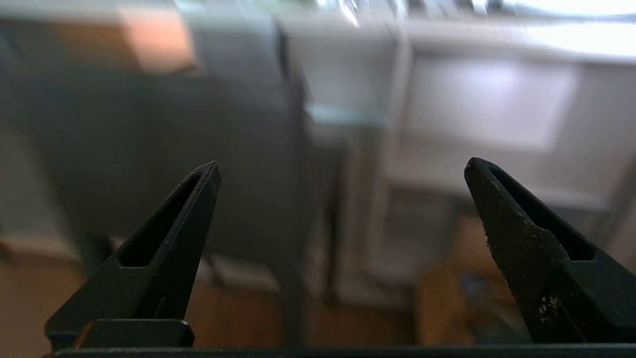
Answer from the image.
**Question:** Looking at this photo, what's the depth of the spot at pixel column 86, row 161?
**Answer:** Its depth is about 14.7in.

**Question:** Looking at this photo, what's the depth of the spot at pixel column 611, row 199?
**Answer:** Its depth is about 29.8in.

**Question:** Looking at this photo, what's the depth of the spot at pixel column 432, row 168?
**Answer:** Its depth is about 35.3in.

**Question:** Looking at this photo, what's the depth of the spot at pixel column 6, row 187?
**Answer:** Its depth is about 49.5in.

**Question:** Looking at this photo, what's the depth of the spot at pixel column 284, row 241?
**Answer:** Its depth is about 14.9in.

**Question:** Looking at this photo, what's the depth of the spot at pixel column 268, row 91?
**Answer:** Its depth is about 11.9in.

